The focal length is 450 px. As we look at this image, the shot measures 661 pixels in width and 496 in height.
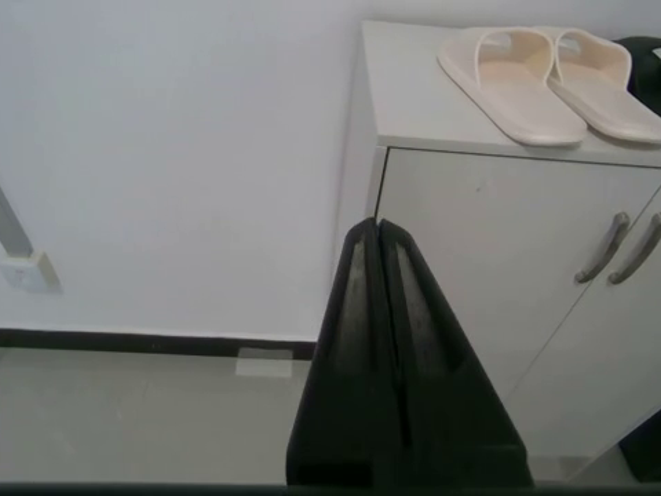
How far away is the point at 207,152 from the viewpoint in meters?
0.60

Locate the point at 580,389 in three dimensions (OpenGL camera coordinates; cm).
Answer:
(32.4, -18.4, -56.5)

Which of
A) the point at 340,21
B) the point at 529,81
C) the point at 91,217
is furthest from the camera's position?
the point at 91,217

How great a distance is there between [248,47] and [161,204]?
26.9 centimetres

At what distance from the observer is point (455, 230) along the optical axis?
0.37m

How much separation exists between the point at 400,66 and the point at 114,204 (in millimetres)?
471

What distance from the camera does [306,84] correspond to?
1.780 ft

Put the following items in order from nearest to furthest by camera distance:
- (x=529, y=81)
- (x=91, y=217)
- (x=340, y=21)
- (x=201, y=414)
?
(x=529, y=81), (x=340, y=21), (x=91, y=217), (x=201, y=414)

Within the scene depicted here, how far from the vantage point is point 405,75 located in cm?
38.5

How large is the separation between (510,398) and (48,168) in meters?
0.70

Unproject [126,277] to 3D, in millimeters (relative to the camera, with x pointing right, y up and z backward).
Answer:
(-349, -51, -763)

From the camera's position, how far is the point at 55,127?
1.890 ft

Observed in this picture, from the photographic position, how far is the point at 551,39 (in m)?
0.36

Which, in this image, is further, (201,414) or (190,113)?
(201,414)

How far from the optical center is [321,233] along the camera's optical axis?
2.299 feet

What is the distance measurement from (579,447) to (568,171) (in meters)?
0.57

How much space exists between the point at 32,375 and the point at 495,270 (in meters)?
0.88

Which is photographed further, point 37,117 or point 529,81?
point 37,117

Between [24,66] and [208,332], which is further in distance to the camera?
[208,332]

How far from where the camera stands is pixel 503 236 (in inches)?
14.77

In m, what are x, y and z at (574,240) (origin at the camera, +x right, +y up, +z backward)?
(0.213, 0.007, -0.383)

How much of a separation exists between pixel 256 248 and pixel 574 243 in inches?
18.67

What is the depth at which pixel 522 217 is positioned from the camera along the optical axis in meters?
0.36
